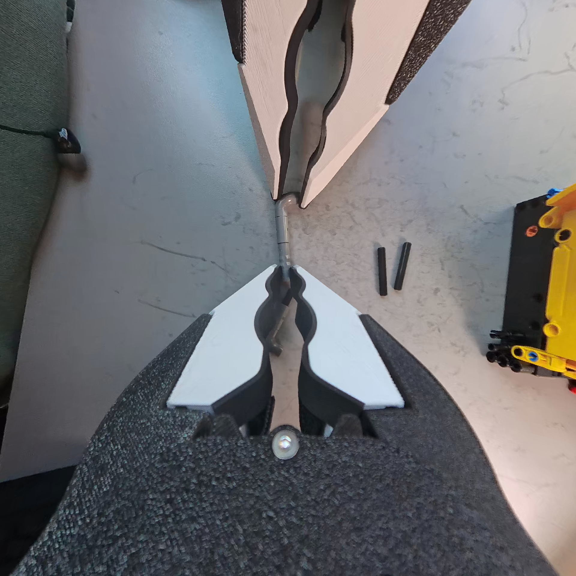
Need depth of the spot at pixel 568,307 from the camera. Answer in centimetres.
I'd say 11.7 centimetres.
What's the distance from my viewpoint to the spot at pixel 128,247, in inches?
6.1 inches from the camera.
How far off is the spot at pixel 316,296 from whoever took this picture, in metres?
Maybe 0.104 metres.
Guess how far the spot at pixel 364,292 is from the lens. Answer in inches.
It's about 6.2 inches away.
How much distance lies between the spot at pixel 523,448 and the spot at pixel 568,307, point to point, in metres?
I'd say 0.111 metres.
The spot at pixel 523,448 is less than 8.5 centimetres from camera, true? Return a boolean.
False
